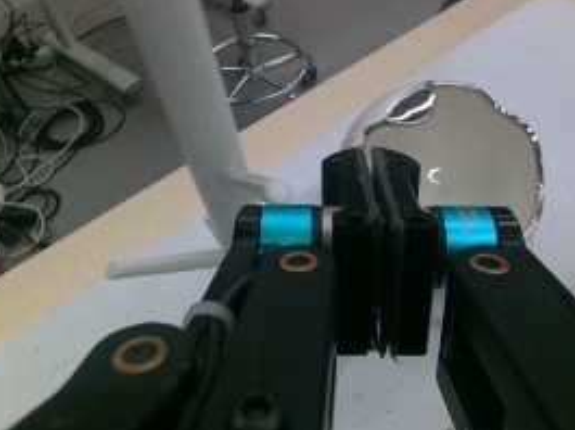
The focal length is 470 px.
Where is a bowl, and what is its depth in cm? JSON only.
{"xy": [467, 137], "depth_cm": 32.8}
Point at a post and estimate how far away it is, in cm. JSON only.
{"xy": [185, 109], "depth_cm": 15.3}
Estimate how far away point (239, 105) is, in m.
1.38
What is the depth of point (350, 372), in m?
0.30
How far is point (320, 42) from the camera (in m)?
1.64
